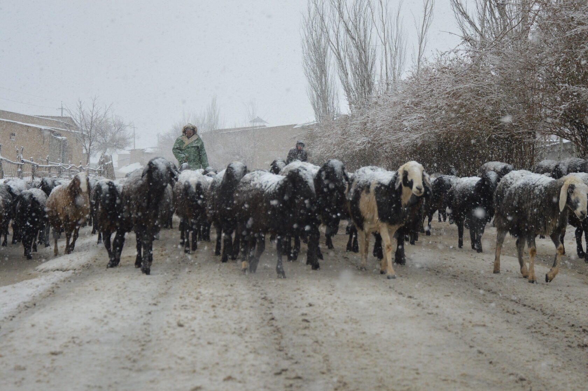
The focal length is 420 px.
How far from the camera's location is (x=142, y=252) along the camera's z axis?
7086 millimetres

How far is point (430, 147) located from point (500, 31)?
175 inches

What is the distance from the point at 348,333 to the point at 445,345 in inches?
35.3

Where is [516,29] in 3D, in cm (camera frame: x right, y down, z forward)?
(641, -477, 1202)

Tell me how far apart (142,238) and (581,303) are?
20.0ft

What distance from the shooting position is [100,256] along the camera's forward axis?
311 inches

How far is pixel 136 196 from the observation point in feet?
20.5

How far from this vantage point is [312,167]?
743cm

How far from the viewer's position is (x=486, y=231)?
39.4 feet

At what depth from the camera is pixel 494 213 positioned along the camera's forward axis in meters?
8.33

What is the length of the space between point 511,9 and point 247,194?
13003 mm

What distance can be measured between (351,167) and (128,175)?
50.5 ft

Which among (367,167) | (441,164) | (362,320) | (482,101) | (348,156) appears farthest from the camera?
(348,156)

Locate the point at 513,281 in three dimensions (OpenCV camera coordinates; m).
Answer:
(3.33, 1.30, 6.32)

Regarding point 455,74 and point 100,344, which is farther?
point 455,74

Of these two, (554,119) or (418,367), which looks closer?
(418,367)

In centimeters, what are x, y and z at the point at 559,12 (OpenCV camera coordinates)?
(570, -392, 894)

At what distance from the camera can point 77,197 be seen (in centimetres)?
880

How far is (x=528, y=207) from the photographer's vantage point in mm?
6215

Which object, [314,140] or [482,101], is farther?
[314,140]

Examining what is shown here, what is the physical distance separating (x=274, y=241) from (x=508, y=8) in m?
13.5

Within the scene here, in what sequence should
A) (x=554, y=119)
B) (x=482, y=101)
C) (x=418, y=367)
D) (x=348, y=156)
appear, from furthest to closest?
(x=348, y=156) → (x=482, y=101) → (x=554, y=119) → (x=418, y=367)

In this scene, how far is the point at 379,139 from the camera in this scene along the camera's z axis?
17.0 m
